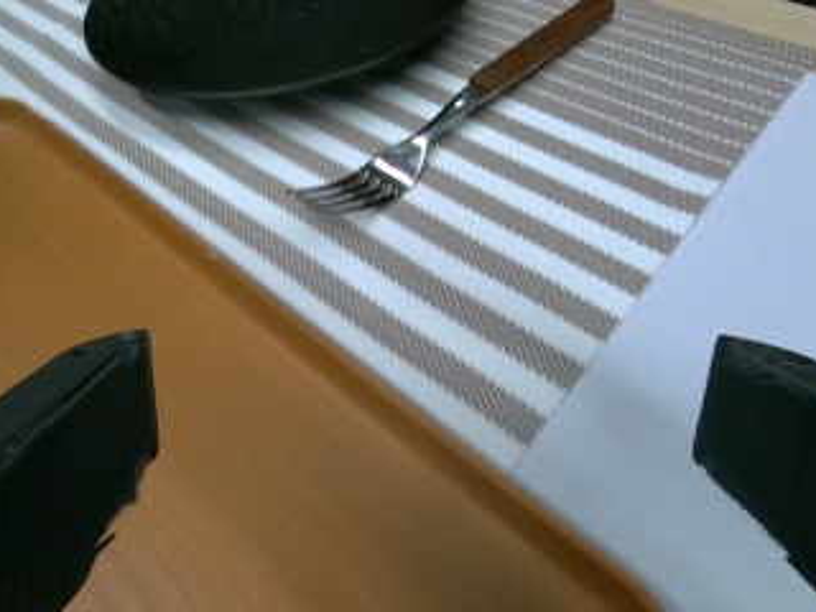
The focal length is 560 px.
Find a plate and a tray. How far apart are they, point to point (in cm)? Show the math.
Plate: at (187, 47), depth ~ 28.7 cm
Tray: at (320, 506), depth ~ 15.5 cm
Gap in the image plane ~ 20.8 cm
Depth gap = 28.7 - 15.5 = 13.2 cm
Straight-line distance = sqrt(gap in the image plane**2 + depth gap**2) = sqrt(20.8**2 + 13.2**2) = 24.6 cm
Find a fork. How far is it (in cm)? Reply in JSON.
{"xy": [391, 172], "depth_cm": 23.0}
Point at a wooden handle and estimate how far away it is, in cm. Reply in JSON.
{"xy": [498, 75], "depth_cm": 24.3}
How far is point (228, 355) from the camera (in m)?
0.186
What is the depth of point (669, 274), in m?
0.191
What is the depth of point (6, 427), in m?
0.060
